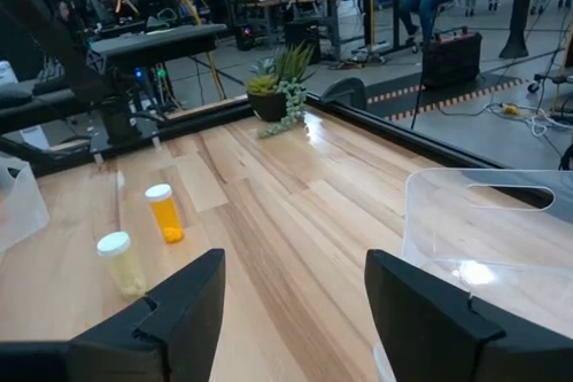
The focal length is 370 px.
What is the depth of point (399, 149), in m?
0.507
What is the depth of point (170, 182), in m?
0.543
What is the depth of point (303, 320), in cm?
27.9
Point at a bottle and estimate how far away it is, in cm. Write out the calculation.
Position in the image: (159, 195)
Edge pixels: (155, 186), (179, 240)
Size in pixels = √((179 − 155)² + (240 − 186)²) = 59 px
True size ≈ 6.5 cm
Distance from the camera = focal length × true size ÷ size in pixels = 370 × 6.5 ÷ 59 = 40.8 cm
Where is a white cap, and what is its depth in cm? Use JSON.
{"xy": [113, 244], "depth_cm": 30.4}
